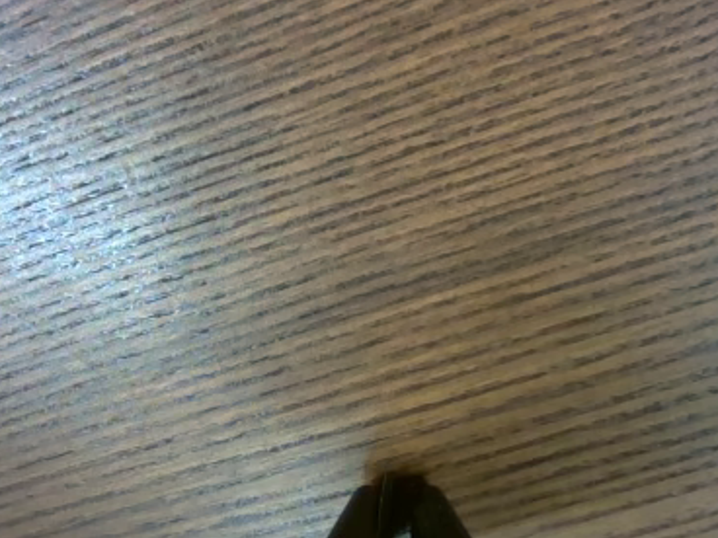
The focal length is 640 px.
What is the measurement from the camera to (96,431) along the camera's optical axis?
0.101 m

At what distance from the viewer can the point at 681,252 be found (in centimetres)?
8.1

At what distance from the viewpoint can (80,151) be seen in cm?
9.0

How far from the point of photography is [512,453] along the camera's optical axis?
0.091m

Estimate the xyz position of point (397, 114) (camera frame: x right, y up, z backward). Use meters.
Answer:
(0.005, 0.020, -0.082)

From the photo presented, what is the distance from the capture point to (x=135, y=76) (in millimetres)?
86

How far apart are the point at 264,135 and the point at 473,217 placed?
0.098 ft

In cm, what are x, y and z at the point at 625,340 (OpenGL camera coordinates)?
(3.7, -1.0, -8.5)

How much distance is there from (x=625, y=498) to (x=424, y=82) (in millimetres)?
66

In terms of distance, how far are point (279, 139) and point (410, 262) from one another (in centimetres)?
2.4

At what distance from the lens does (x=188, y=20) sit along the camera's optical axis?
84mm

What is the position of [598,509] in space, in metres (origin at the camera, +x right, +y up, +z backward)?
(0.036, -0.036, -0.091)

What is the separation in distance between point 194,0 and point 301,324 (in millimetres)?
45

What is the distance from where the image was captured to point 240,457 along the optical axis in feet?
0.322

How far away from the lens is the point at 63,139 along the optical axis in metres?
0.090

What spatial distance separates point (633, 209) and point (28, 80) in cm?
8.3

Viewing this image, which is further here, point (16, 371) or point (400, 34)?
point (16, 371)

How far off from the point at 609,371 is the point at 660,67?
0.041m

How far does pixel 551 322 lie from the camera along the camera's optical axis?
86 mm
